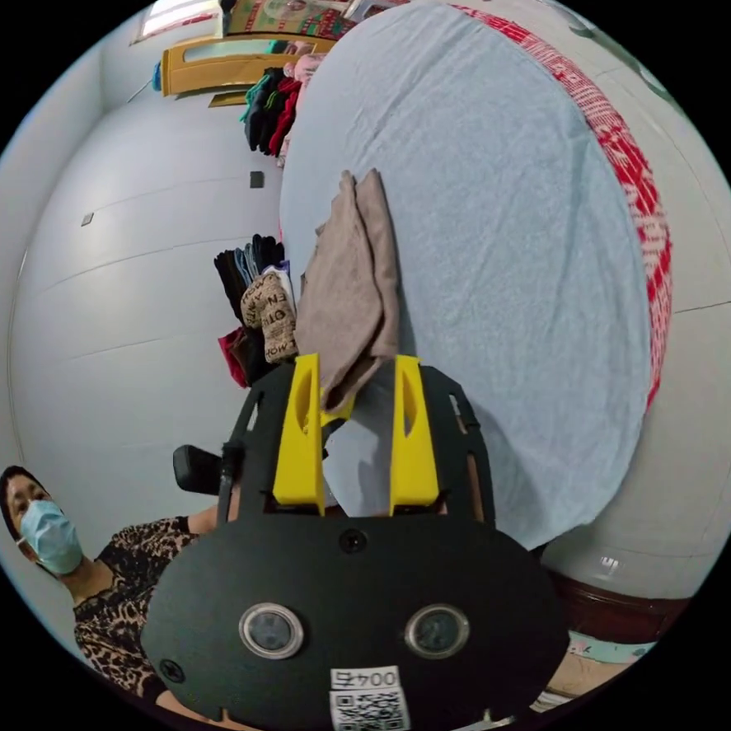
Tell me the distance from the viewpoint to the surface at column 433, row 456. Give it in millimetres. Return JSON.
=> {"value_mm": 71}
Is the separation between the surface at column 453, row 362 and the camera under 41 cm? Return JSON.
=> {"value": true}
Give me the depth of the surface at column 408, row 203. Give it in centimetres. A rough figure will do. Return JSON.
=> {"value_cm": 18}
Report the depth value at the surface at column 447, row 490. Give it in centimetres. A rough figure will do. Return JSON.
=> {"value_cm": 6}
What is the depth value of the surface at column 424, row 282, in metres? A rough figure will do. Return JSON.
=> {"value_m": 0.18}
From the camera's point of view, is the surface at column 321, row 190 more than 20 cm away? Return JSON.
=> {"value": true}
